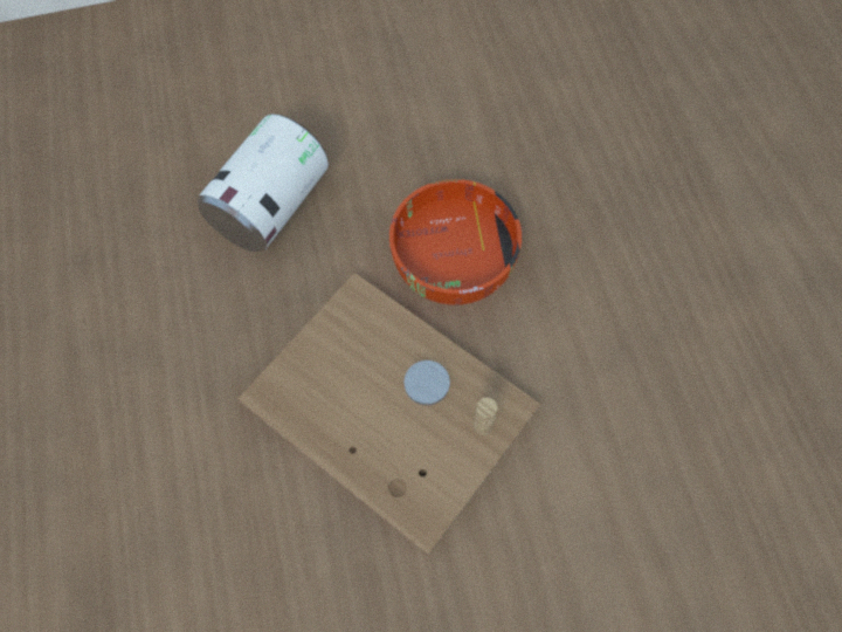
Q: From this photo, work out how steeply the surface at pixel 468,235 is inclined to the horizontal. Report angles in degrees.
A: 0
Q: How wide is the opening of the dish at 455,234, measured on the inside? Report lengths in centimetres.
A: 11
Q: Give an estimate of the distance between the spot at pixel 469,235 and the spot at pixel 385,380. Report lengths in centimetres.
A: 16
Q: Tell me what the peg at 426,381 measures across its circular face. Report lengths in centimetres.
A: 4
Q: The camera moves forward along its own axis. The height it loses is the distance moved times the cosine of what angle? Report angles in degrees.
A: 25
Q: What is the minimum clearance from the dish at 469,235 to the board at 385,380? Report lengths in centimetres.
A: 2
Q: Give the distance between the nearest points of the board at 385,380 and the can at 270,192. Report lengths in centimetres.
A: 7
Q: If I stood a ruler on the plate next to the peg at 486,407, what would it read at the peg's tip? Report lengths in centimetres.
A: 5
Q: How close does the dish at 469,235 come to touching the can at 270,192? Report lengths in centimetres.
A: 8
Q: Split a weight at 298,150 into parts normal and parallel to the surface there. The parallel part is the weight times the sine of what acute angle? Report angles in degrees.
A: 39
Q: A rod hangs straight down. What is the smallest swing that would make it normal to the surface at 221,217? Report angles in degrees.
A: 90
